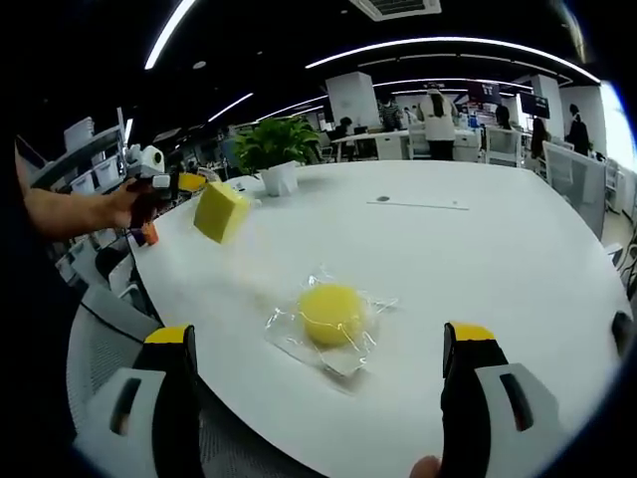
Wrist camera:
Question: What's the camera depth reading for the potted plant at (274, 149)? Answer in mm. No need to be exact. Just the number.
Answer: 726

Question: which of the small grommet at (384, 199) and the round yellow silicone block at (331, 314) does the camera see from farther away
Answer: small grommet

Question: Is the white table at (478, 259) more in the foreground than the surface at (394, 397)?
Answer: no

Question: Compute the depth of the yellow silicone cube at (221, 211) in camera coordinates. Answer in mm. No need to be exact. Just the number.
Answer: 302

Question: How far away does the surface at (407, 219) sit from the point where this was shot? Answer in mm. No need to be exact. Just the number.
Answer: 456

